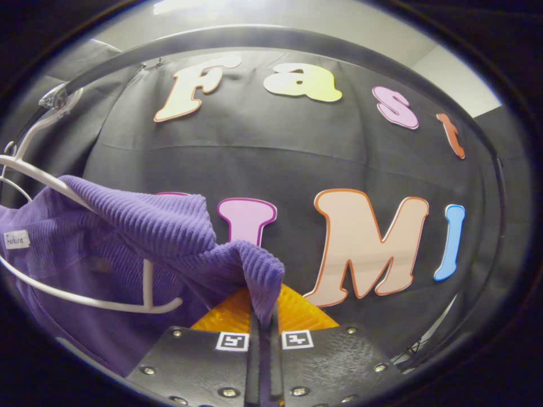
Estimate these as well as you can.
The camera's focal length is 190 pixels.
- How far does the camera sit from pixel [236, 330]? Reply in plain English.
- Pixel [236, 330] has a depth from the camera of 2.7 in.
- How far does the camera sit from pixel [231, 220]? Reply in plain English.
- Pixel [231, 220] has a depth from the camera of 14.5 in.
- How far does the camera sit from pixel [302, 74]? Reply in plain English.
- Pixel [302, 74] has a depth from the camera of 17.6 in.
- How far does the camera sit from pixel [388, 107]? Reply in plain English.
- Pixel [388, 107] has a depth from the camera of 17.5 in.
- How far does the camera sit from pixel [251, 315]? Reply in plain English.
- Pixel [251, 315] has a depth from the camera of 3.3 in.
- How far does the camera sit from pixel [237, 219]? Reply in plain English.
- Pixel [237, 219] has a depth from the camera of 14.5 in.
